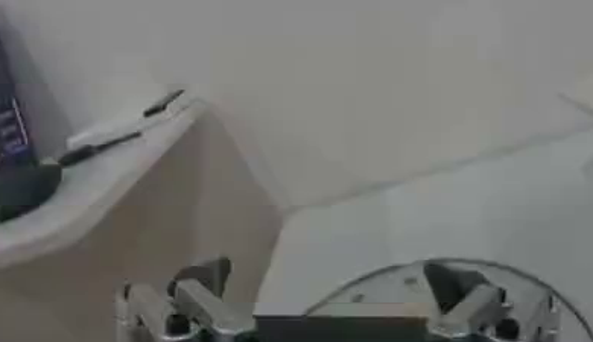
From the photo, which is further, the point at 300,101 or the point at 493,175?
the point at 300,101

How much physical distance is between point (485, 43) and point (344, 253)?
0.313 meters

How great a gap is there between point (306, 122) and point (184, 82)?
0.179m

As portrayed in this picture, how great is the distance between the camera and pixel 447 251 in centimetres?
52.4

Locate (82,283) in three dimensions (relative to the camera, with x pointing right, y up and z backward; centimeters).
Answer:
(-36.2, -19.0, -86.6)

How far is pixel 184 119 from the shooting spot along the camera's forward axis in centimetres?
65.3

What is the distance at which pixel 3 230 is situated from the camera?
481mm

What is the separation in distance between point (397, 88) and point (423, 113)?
0.048 meters

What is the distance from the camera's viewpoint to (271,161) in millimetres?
726

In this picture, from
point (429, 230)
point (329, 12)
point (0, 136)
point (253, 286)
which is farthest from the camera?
point (253, 286)

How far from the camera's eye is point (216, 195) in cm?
76.1

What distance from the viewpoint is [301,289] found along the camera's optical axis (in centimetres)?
56.3

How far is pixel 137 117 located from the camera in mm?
667

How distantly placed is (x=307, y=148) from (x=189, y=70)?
197 millimetres

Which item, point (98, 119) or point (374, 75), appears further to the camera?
point (98, 119)

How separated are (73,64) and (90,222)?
0.371m

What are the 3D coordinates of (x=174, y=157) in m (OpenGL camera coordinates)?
(-0.180, 0.021, -0.745)

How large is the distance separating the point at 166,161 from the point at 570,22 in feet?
1.878

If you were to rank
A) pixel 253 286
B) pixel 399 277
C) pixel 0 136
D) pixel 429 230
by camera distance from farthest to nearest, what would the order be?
pixel 253 286
pixel 0 136
pixel 429 230
pixel 399 277

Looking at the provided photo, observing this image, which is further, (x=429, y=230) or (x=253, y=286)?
(x=253, y=286)

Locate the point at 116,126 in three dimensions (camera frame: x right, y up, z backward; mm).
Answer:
(-239, 59, -671)

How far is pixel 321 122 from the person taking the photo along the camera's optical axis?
27.18 inches

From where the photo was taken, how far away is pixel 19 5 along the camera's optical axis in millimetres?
698
